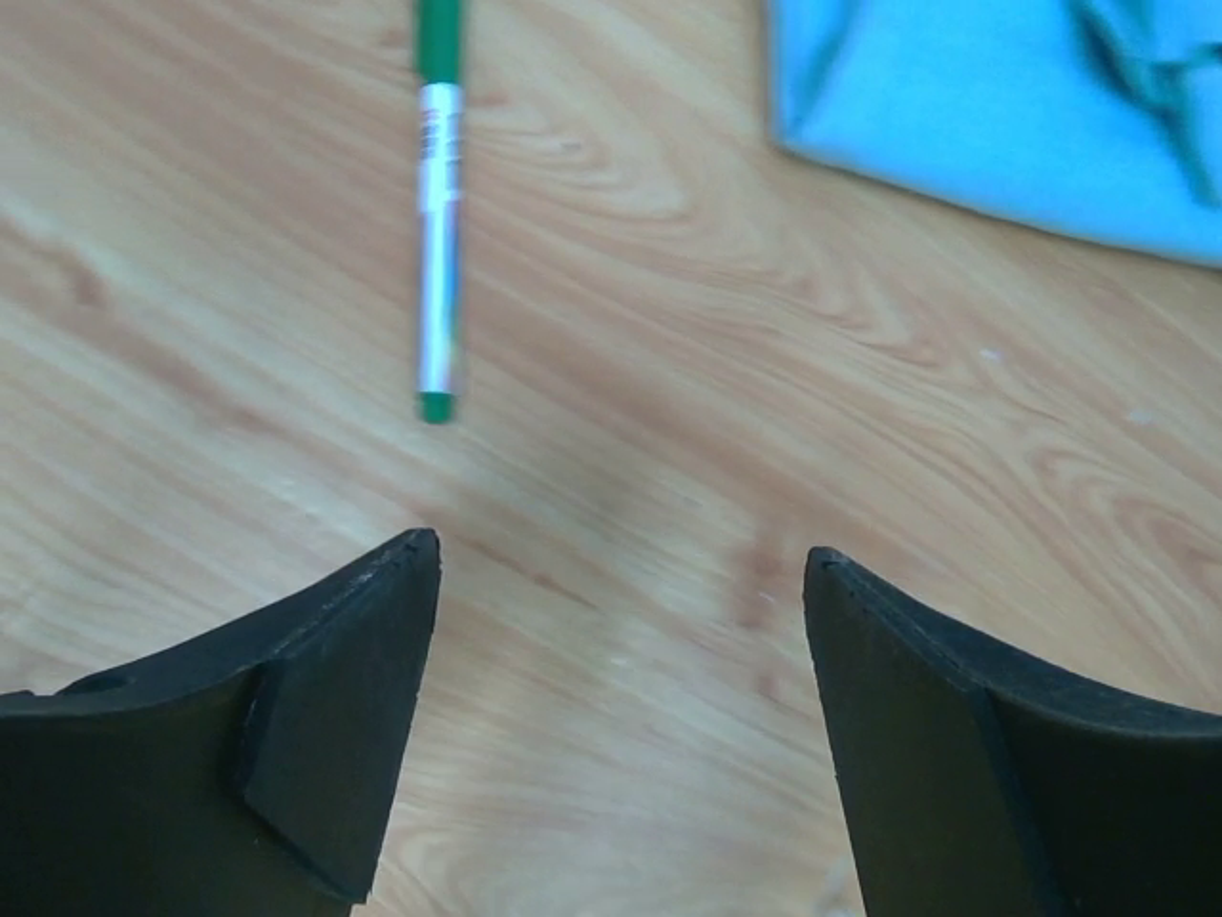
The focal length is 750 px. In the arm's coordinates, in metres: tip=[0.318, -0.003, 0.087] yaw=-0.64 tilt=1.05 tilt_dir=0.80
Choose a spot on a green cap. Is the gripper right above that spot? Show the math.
Green cap: at (447, 52)
Going straight down, the gripper lands at: (565, 567)
Gap right in the image ≈ -0.043 m
Gap up in the image ≈ 0.150 m
Image right, in the arm's axes = (cos(yaw), sin(yaw)) = (cos(-0.64), sin(-0.64)) = (0.802, -0.597)
Image up, in the arm's axes = (-sin(yaw), cos(yaw)) = (0.597, 0.802)
Move = gap right × image right + gap up × image up = -0.043 × (0.802, -0.597) + 0.150 × (0.597, 0.802) = (0.055, 0.146) m
New position = tip + move = (0.318, -0.003) + (0.055, 0.146) = (0.373, 0.143) m
Distance to move = √(0.055² + 0.146²) = 0.156 m
Lined up (within 0.02 m)? 0.156 ≥ 0.02, so no
